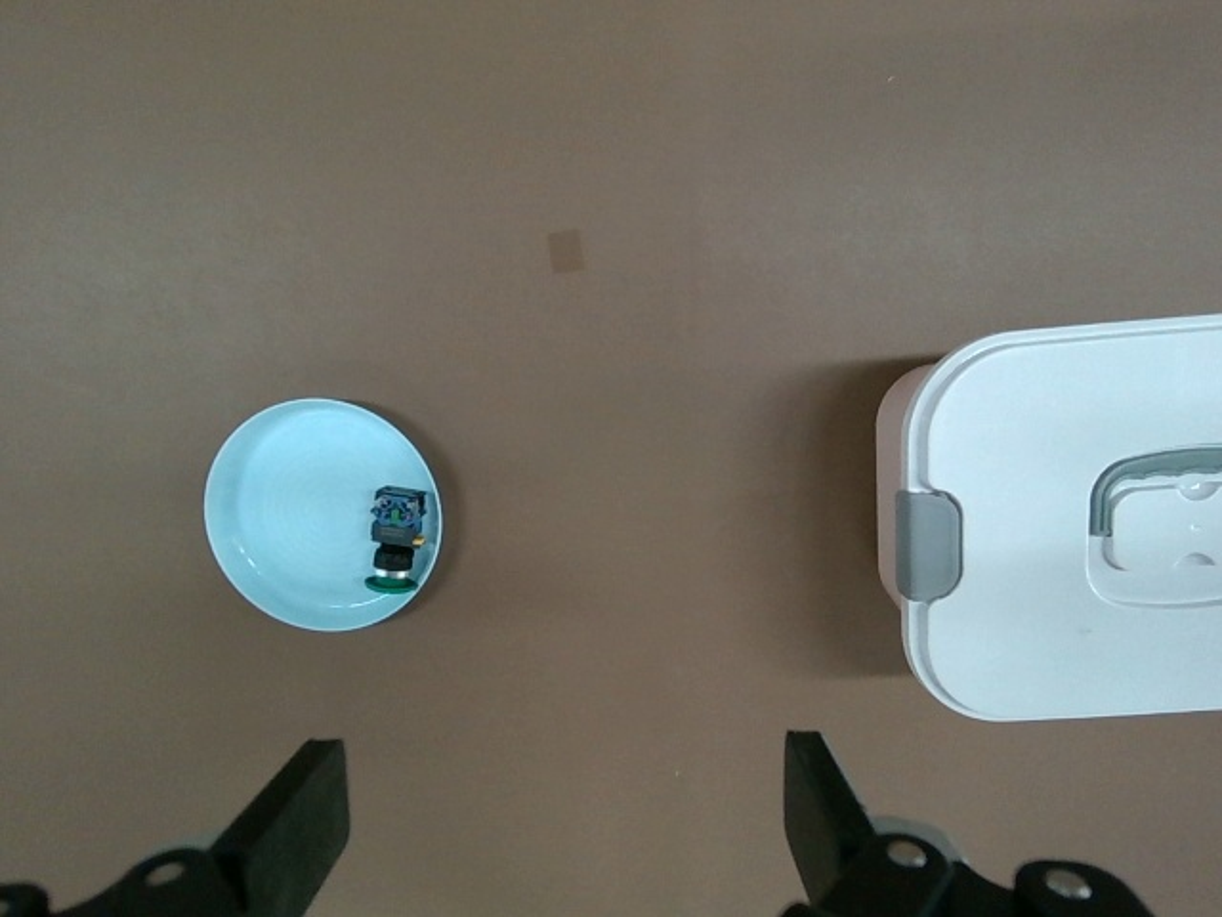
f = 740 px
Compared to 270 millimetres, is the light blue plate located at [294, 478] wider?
no

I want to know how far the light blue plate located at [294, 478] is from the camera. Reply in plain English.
The light blue plate located at [294, 478] appears at a camera distance of 58 centimetres.

